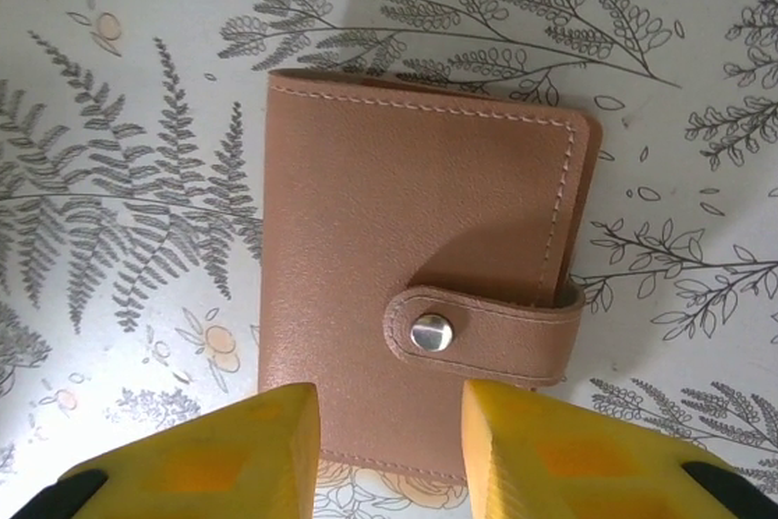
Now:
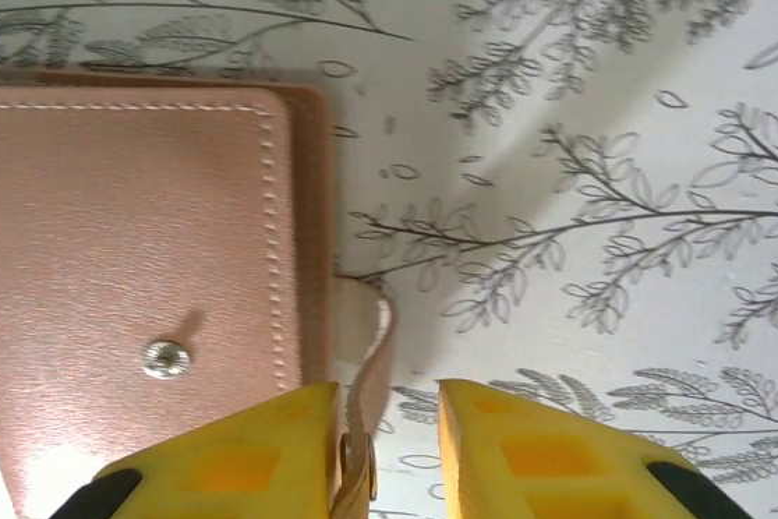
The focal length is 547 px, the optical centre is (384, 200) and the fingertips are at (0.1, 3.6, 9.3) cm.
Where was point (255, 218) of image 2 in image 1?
[545, 211]
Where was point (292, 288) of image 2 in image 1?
[556, 274]
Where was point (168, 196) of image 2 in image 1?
[477, 184]
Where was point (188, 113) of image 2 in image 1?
[511, 122]
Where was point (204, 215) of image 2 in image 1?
[502, 204]
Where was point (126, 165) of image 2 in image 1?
[450, 156]
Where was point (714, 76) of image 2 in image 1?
out of view
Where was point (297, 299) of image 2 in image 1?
[556, 285]
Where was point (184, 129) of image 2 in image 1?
[504, 134]
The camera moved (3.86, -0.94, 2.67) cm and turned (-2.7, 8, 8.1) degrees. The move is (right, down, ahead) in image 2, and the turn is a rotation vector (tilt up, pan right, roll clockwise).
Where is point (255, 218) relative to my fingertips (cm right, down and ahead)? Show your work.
Match in image 1: (545, 211)
Lens distortion: small
Without the rotation = (545, 211) rotated by (2.7, -8, -8.1) degrees = (463, 168)
Parallax in x = 463 − 255 = 208 px
Pixels from centre = 463 − 384 = 79 px
Depth = (focal length × move right − pixels from centre × move ahead) ÷ parallax = (547 × 3.86 − 79 × 2.67) ÷ 208 = (2111.42 − 210.93) ÷ 208 = 1900.49 ÷ 208 = 9.1 cm
Right of the camera = (x − centre x) × depth ÷ focal length = (255 − 384) × 9.1 ÷ 547 = -2.1 cm
Down from the camera = (y − centre y) × depth ÷ focal length = (218 − 200) × 9.1 ÷ 547 = 0.3 cm
From the fingertips = (right, down, depth) − fingertips = (-2.1, 0.3, 9.1) − (0.1, 3.6, 9.3) = (-2.2, -3.3, -0.2) cm
If I closed now, would that point be between the fingertips? no
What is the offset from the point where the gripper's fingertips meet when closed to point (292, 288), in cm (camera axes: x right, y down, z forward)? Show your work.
Match in image 1: (556, 274)
Lens distortion: small
Without the rotation = (556, 274) rotated by (2.7, -8, -8.1) degrees = (481, 227)
Parallax in x = 481 − 292 = 189 px
Pixels from centre = 481 − 384 = 97 px
Depth = (focal length × move right − pixels from centre × move ahead) ÷ parallax = (547 × 3.86 − 97 × 2.67) ÷ 189 = (2111.42 − 258.99) ÷ 189 = 1852.43 ÷ 189 = 9.8 cm
Right of the camera = (x − centre x) × depth ÷ focal length = (292 − 384) × 9.8 ÷ 547 = -1.6 cm
Down from the camera = (y − centre y) × depth ÷ focal length = (288 − 200) × 9.8 ÷ 547 = 1.6 cm
From the fingertips = (right, down, depth) − fingertips = (-1.6, 1.6, 9.8) − (0.1, 3.6, 9.3) = (-1.7, -2.0, 0.5) cm
If I closed now, would that point be between the fingertips? maybe
